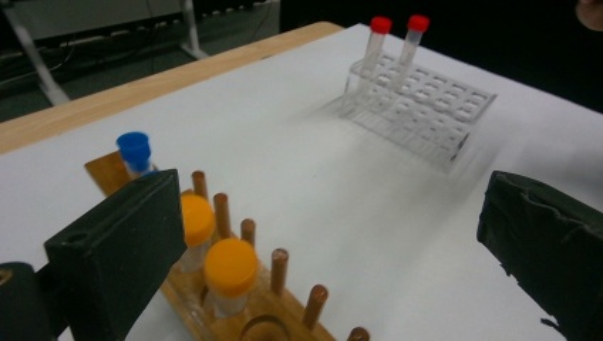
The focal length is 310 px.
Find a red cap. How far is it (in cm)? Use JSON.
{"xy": [380, 23], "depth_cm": 33.2}
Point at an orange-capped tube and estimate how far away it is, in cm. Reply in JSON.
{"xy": [231, 259], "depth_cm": 12.0}
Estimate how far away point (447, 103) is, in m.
0.337
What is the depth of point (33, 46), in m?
1.299
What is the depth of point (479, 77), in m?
0.542
